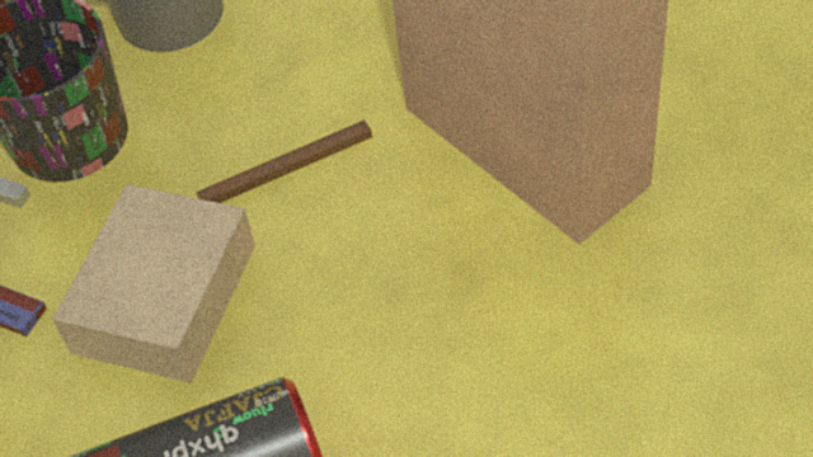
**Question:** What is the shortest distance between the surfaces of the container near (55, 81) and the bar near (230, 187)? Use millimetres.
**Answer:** 65 millimetres

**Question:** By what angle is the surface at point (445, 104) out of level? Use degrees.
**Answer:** 90 degrees

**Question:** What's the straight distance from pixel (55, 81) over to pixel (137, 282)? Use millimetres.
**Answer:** 192 millimetres

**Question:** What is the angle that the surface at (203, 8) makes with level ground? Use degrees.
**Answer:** 88 degrees

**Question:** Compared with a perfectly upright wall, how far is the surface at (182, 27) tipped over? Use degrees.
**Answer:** 2 degrees

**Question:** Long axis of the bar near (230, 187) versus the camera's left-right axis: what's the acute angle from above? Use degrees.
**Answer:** 26 degrees

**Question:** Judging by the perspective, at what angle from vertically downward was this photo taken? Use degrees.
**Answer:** 37 degrees

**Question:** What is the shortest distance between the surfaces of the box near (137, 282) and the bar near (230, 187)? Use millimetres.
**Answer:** 17 millimetres

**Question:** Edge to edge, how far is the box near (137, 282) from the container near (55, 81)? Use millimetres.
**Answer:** 49 millimetres

